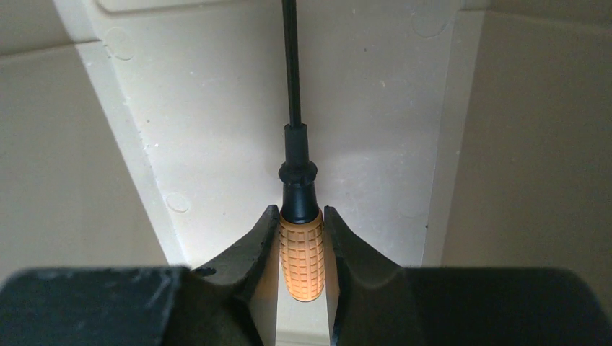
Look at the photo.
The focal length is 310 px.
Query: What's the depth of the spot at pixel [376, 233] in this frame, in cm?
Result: 19.6 cm.
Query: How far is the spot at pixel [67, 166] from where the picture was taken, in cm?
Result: 14.9 cm.
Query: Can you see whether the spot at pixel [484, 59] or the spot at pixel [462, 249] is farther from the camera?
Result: The spot at pixel [462, 249].
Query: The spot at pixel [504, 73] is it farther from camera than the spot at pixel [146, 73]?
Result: No.
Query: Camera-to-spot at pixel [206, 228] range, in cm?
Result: 21.4 cm.
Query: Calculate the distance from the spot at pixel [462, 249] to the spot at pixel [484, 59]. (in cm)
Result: 9.3 cm.
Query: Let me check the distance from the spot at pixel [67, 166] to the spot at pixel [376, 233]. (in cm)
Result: 17.3 cm.
